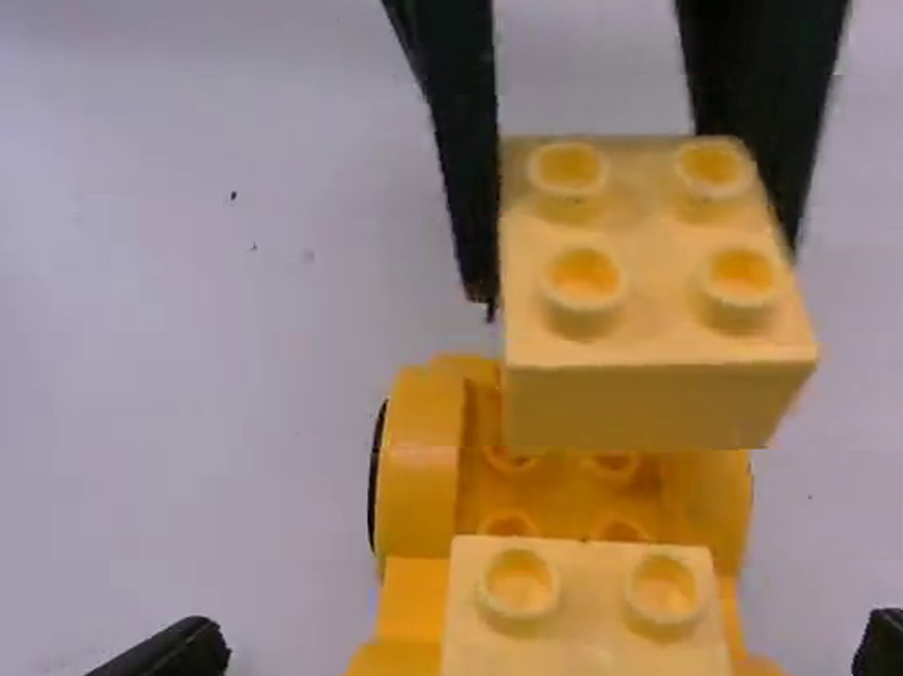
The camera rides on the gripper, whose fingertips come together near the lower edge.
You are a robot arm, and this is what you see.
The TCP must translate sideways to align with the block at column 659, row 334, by 0.01 m to the right.
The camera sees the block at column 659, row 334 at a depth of 0.07 m.
